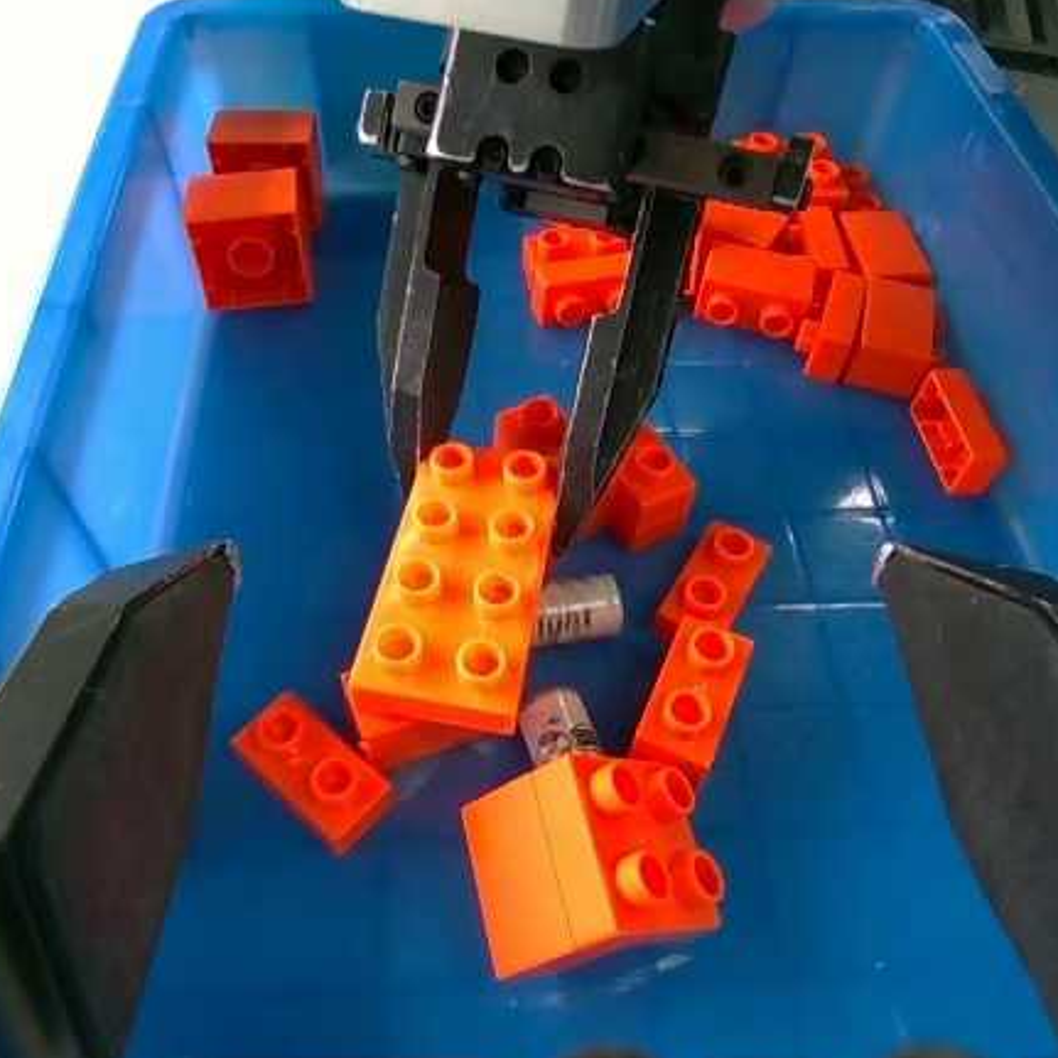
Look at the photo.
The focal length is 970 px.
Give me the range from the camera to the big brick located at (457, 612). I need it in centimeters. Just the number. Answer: 18.3
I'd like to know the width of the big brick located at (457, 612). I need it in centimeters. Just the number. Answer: 2.9
